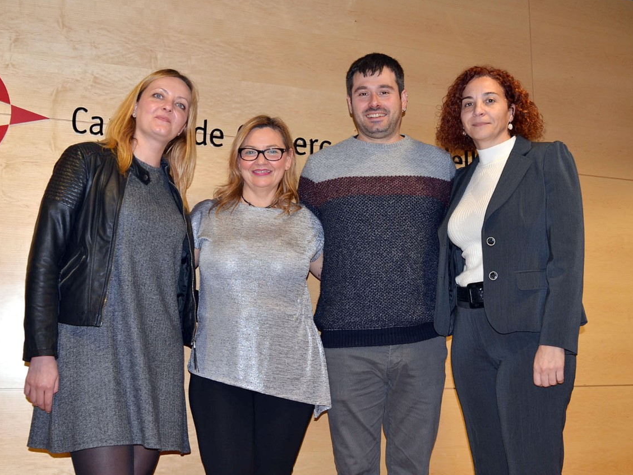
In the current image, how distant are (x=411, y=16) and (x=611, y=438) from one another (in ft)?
8.74

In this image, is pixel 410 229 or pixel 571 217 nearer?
pixel 571 217

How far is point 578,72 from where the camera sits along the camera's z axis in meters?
3.70

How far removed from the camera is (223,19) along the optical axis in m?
3.01

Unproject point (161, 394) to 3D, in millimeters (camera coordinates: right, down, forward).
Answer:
(-519, 524, 1991)

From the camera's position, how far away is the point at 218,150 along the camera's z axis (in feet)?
9.70

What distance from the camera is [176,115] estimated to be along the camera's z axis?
227 centimetres

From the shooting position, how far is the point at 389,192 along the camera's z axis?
2.42 m

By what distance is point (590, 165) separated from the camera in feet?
11.9

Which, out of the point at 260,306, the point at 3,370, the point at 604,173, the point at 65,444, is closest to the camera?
the point at 65,444

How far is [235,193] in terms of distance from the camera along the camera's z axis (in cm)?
243

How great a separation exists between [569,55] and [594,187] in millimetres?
825

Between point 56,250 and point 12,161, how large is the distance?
1.03 m

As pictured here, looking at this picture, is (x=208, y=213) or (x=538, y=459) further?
(x=208, y=213)

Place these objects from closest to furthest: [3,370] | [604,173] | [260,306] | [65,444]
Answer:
1. [65,444]
2. [260,306]
3. [3,370]
4. [604,173]

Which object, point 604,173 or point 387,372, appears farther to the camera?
point 604,173

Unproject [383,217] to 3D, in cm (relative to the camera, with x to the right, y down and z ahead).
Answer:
(26, -8, 238)

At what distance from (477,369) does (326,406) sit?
57cm

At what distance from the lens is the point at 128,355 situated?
192 centimetres

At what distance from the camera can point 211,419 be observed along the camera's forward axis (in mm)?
2058

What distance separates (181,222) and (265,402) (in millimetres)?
720

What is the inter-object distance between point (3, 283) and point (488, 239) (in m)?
2.02

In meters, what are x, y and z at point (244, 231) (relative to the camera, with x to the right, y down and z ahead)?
(-0.27, -0.02, 2.27)
